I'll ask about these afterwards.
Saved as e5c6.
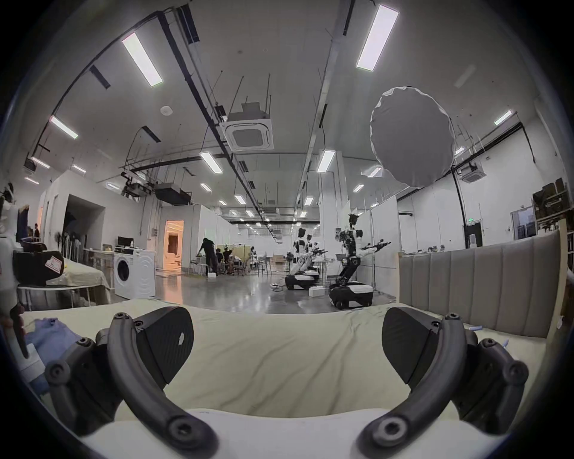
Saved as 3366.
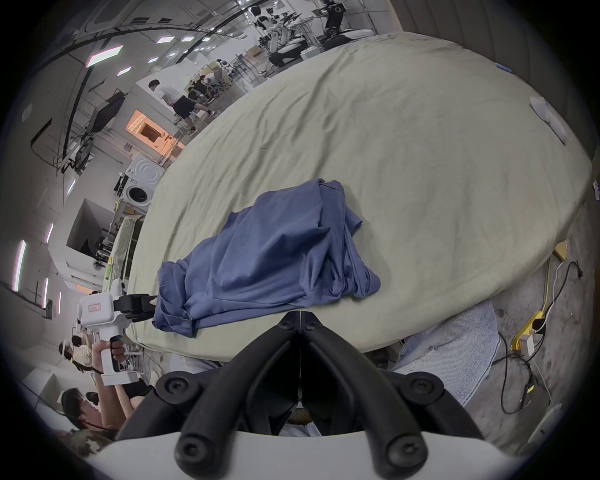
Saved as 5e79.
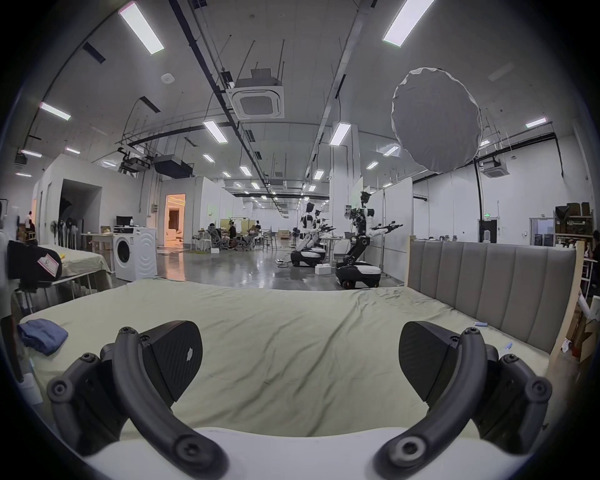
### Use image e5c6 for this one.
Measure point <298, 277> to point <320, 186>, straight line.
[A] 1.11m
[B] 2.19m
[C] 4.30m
[C] 4.30m

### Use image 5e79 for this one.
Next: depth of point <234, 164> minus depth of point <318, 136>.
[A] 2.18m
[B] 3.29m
[A] 2.18m

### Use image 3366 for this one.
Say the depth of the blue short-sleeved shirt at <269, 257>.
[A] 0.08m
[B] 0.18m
[B] 0.18m

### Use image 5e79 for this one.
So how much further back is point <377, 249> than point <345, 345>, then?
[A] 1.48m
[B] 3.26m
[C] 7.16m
[B] 3.26m

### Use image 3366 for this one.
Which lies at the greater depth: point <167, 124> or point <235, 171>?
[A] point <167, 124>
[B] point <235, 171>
[A] point <167, 124>

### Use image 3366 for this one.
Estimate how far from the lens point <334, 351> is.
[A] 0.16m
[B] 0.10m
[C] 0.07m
[C] 0.07m

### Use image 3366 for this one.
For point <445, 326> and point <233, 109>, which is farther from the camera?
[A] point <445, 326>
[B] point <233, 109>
[B] point <233, 109>

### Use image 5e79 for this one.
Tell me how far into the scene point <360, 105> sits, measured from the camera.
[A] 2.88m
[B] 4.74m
[B] 4.74m

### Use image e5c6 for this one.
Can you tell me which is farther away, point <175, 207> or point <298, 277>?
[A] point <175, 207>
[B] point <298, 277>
[A] point <175, 207>

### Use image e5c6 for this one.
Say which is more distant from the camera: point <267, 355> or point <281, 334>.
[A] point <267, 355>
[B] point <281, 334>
[B] point <281, 334>

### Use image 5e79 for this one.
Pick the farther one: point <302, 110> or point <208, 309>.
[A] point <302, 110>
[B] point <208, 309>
[A] point <302, 110>

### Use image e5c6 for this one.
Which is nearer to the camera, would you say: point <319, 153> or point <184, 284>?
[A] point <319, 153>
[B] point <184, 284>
[B] point <184, 284>

